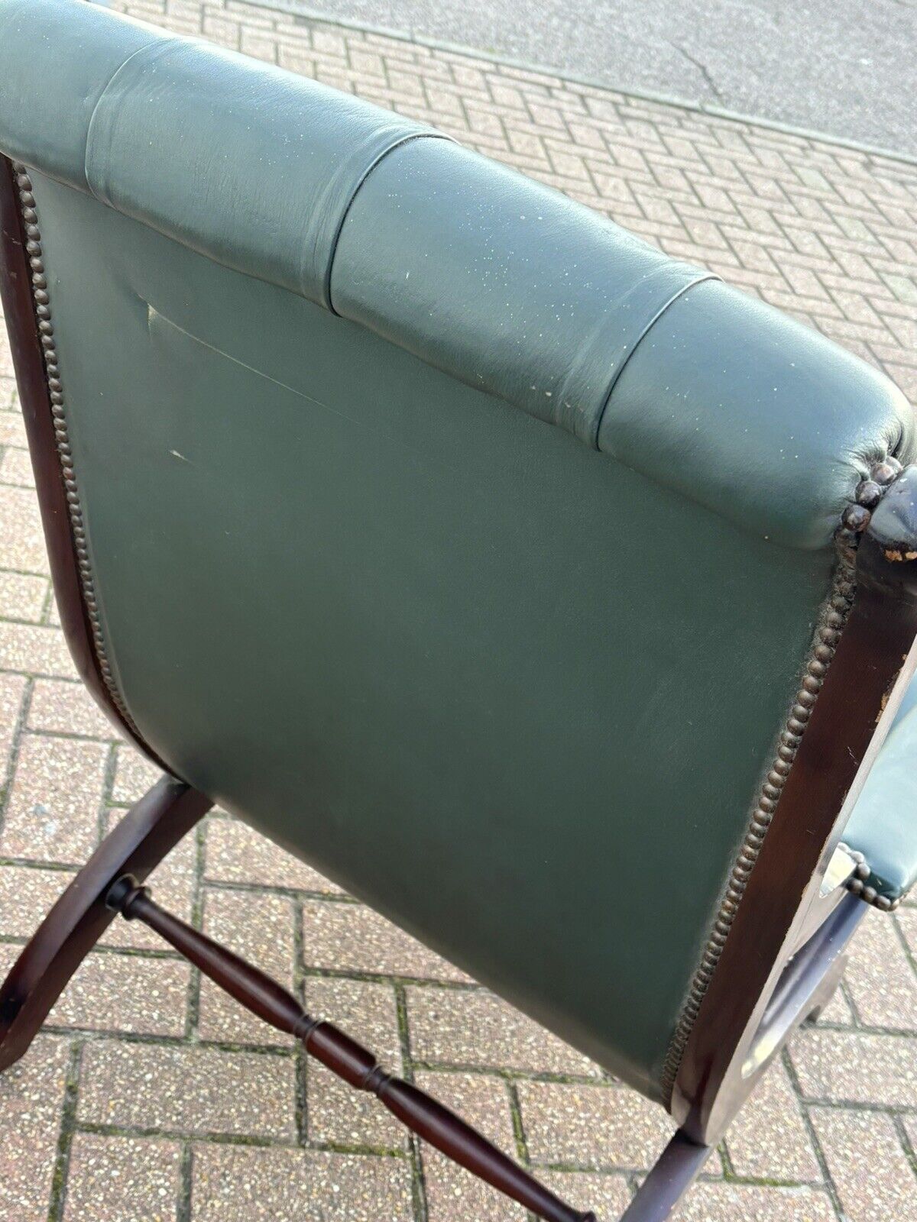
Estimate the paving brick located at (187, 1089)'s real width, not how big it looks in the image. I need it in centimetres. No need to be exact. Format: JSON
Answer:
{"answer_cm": 8}
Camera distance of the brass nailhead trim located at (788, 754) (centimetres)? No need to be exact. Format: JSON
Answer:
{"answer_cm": 122}
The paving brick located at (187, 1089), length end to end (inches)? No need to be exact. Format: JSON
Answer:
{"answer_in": 8}
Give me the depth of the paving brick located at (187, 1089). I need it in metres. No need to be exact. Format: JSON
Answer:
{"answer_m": 1.90}
